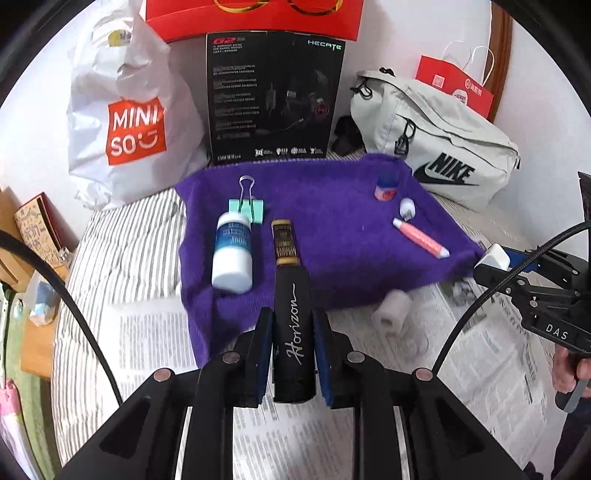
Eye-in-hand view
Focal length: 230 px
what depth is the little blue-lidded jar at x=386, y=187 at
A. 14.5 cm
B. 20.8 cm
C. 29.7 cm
C
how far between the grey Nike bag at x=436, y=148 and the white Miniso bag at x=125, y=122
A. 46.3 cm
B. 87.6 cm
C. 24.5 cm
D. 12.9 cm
A
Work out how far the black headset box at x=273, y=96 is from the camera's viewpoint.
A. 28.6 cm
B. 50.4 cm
A
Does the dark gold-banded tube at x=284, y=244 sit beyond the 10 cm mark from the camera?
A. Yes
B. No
A
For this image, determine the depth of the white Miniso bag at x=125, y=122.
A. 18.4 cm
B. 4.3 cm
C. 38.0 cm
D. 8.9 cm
A
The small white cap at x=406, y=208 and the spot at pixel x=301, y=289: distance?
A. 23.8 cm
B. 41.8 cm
A
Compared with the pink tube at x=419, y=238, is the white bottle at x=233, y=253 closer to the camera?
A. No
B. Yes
B
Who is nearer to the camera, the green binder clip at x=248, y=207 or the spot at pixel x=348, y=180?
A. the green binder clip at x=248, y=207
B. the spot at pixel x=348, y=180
A
